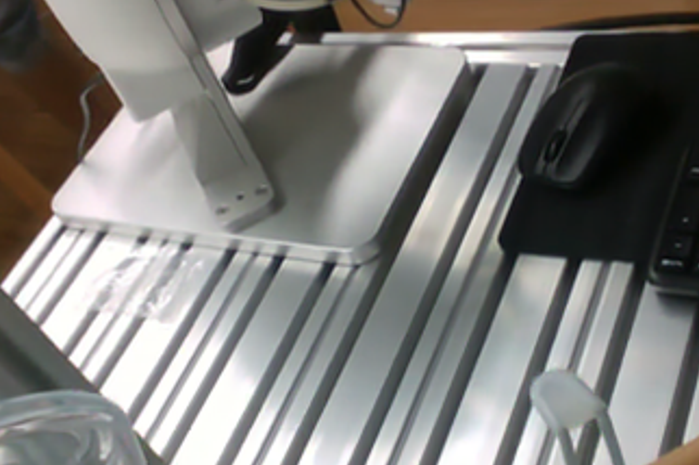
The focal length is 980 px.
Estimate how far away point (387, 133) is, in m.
0.69
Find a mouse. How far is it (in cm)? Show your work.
Pixel: (587, 131)
Opposite edges: (543, 183), (635, 70)
Span in the image = sqrt((635 - 543)**2 + (183 - 70)**2) = 146 px
Real span ~ 9.5 cm
Distance from the camera = focal length * real span / span in the image = 980 * 9.5 / 146 = 63.8 cm
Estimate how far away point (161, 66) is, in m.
0.62
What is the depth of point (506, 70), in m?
0.72
